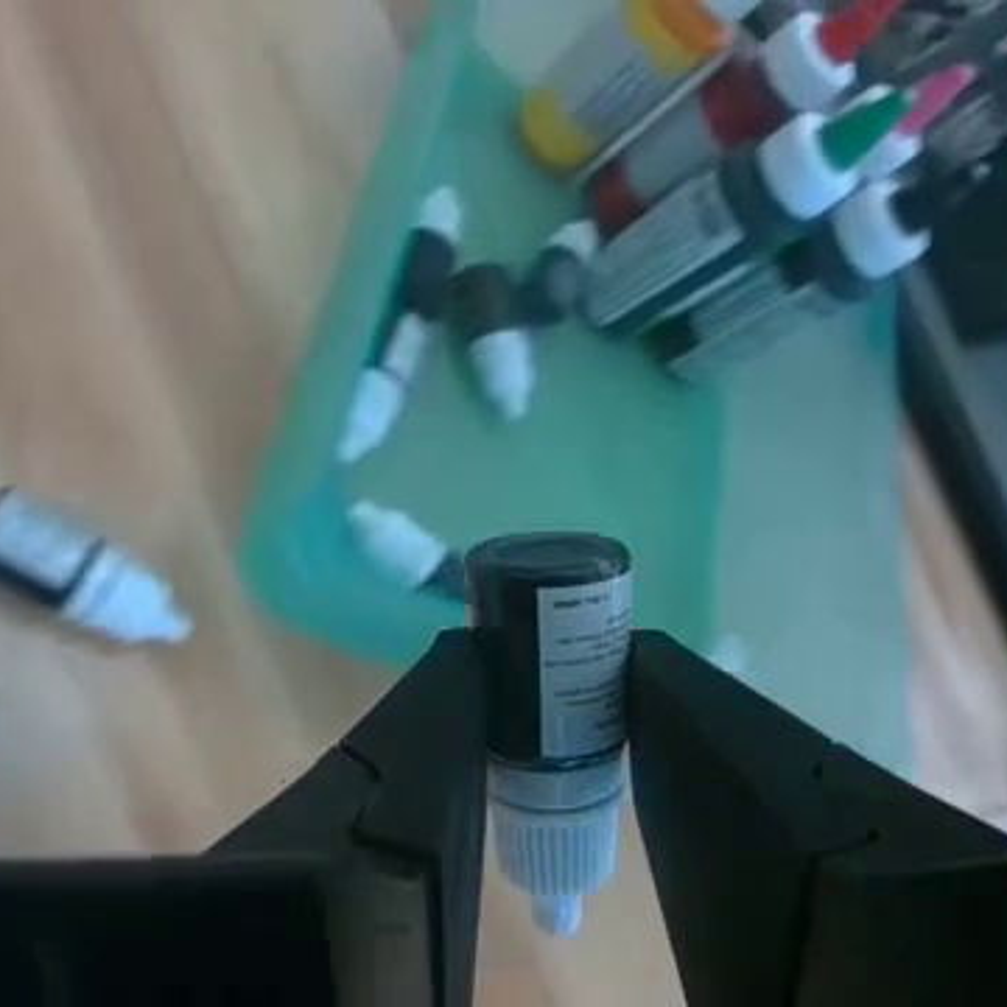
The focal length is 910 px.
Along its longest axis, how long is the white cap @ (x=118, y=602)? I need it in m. 0.026 m
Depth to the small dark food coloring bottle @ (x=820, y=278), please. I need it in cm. 29.0 cm
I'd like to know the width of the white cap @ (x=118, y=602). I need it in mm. 16 mm
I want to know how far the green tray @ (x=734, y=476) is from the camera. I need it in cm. 34.7 cm
